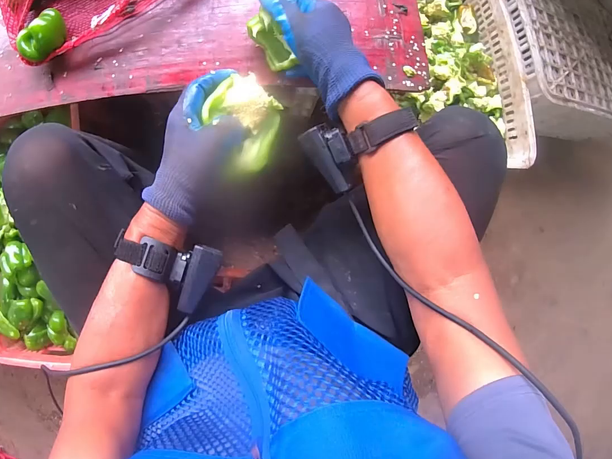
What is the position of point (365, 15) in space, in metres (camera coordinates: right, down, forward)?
(0.094, -0.289, 0.407)

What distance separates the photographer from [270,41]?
14.88 inches

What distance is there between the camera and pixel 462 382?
224 millimetres

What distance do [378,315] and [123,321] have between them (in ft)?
0.87

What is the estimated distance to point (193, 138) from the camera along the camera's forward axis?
29.6 cm

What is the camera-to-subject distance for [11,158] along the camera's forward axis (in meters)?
0.24

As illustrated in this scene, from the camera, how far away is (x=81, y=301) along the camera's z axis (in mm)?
314

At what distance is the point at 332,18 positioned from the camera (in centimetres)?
30.3

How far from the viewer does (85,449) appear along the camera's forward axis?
0.650 feet

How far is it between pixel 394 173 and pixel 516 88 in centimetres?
44.9

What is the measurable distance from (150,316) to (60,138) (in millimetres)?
200

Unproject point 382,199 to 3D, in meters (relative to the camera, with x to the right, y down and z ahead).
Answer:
(0.071, -0.027, 0.313)

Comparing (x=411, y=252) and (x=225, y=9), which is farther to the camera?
(x=225, y=9)

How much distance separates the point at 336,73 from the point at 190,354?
0.30 m

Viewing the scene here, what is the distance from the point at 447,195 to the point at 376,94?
0.365 feet

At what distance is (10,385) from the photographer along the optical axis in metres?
0.74

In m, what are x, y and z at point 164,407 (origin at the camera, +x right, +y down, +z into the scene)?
(-0.135, 0.184, 0.297)

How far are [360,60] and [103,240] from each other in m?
0.31

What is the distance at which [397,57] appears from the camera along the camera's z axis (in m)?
0.42
